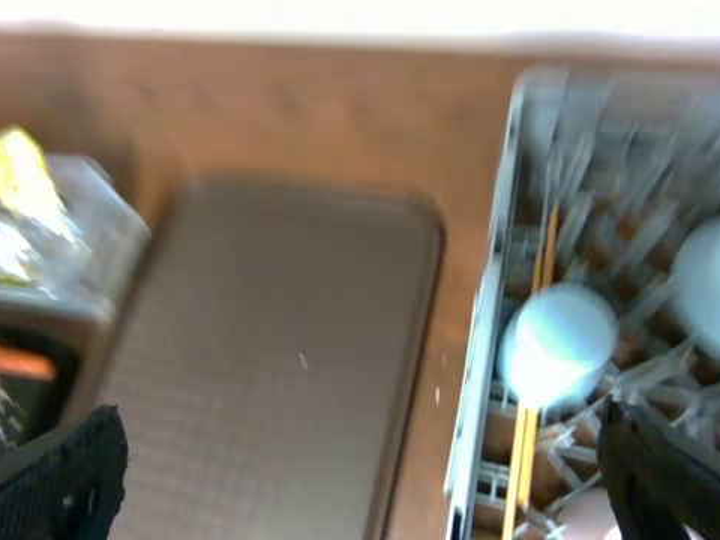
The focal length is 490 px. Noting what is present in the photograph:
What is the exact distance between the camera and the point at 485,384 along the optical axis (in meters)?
0.313

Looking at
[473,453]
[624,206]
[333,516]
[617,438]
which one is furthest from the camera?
[624,206]

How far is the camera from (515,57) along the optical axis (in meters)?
0.516

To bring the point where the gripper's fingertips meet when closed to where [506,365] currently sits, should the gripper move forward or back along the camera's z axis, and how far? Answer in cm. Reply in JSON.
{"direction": "forward", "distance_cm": 25.6}

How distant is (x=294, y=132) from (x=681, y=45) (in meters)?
0.399

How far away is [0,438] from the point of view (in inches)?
17.86

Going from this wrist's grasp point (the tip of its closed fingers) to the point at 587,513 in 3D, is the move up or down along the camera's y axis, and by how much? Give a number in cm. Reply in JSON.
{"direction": "down", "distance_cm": 12.9}

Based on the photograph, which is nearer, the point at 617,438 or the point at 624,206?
the point at 617,438

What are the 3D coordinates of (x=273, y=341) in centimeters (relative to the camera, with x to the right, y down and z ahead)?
(-7.8, 6.5, 44.2)

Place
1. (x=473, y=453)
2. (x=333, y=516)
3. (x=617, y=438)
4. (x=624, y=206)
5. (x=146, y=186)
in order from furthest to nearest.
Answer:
(x=146, y=186) > (x=624, y=206) > (x=333, y=516) > (x=473, y=453) > (x=617, y=438)

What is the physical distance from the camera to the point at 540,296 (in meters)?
0.309

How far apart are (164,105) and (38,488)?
0.597 metres

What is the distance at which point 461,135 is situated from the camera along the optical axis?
19.38 inches

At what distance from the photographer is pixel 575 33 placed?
49.8 cm

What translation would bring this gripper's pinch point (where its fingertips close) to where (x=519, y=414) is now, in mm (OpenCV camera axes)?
(121, 74, 271)

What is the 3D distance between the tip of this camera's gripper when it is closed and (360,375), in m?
0.325

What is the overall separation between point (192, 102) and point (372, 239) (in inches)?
11.69

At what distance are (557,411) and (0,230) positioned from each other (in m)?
0.488

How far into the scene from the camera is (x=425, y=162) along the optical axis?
1.602 feet

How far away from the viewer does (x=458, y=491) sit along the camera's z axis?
284 millimetres

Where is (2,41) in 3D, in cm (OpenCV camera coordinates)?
(-52.7, -33.7, 69.8)

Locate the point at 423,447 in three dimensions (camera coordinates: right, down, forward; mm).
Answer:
(50, 140, 385)

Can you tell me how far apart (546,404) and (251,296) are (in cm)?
27.3

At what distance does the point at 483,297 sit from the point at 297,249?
0.210 meters

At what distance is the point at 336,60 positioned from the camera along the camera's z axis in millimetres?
561

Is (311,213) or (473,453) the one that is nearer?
(473,453)

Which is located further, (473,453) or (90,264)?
(90,264)
